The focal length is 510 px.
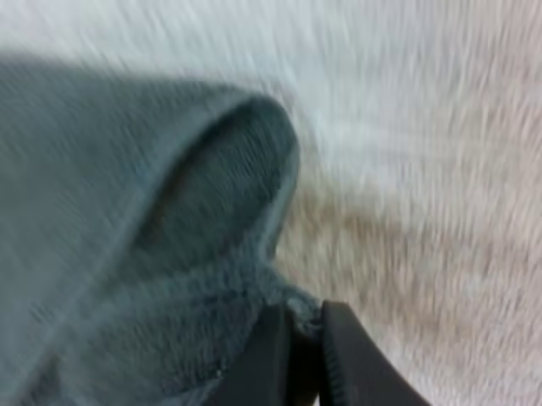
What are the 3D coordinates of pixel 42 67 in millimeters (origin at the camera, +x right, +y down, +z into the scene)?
(-71, -44, 158)

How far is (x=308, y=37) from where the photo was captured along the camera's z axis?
17.8 cm

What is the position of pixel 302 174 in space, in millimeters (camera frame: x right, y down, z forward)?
(9, -13, 187)

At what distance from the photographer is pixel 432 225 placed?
188 millimetres

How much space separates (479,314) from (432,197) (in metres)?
0.048

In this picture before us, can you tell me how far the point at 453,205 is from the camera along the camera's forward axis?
0.186 meters

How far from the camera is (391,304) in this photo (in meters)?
0.196

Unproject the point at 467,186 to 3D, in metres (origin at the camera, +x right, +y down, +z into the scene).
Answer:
(0.068, -0.009, 0.184)

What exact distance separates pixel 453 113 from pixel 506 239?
5.0 cm

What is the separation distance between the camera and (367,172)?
186mm

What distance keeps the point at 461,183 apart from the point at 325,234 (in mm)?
52

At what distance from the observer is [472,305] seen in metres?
0.193

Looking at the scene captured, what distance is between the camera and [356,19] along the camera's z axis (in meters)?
0.175

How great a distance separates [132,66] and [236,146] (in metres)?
0.058

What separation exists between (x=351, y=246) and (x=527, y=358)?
0.078 metres

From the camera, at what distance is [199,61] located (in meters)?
0.183

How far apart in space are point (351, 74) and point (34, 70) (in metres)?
0.102

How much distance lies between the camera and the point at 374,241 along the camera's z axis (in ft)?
0.628
